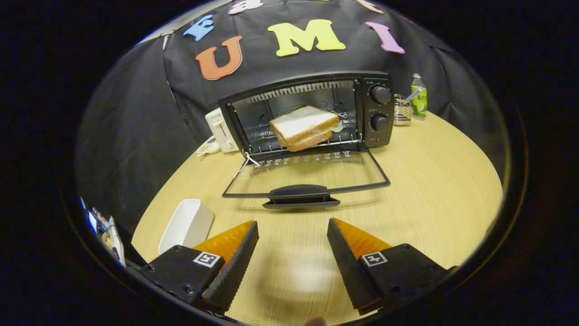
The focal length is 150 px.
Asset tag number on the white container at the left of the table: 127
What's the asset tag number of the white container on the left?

It's 127

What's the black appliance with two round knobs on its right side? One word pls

Oven

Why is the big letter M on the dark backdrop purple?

The M is actually yellow, not purple.

Which one is closer to the lens, the spot at pixel 243,83 or the spot at pixel 363,136, in this image?

the spot at pixel 363,136

Of the spot at pixel 332,183 and the spot at pixel 232,86, which has the smaller depth?

the spot at pixel 332,183

Estimate how far from the lens the door @ 308,176 is. [centimeters]

about 27.7 centimeters

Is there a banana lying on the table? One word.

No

